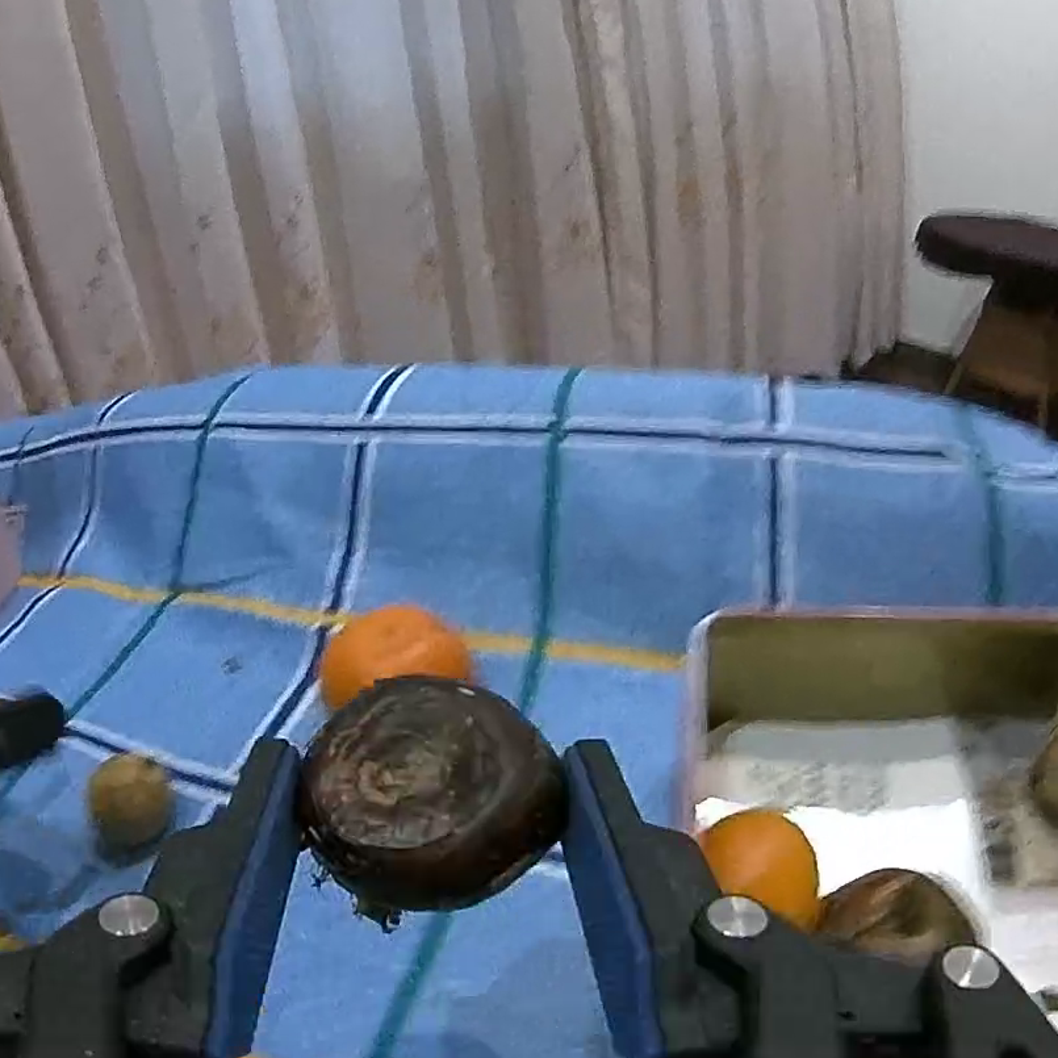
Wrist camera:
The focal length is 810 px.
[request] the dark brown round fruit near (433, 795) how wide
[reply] roughly 36 mm
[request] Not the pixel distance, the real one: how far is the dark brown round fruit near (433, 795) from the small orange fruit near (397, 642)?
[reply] roughly 131 mm
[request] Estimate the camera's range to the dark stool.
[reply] roughly 1288 mm
